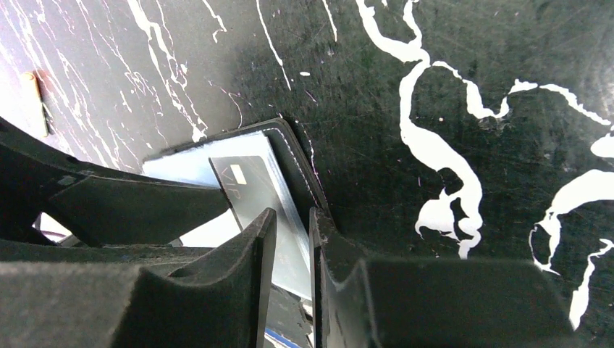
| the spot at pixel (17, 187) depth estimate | 144 millimeters |
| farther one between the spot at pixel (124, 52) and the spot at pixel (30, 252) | The spot at pixel (124, 52) |
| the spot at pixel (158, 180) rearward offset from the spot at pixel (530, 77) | 93 millimeters |
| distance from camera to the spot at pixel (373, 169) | 121 millimeters |
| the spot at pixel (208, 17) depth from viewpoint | 135 millimeters |
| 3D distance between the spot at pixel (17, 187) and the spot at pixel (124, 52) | 97 millimeters |
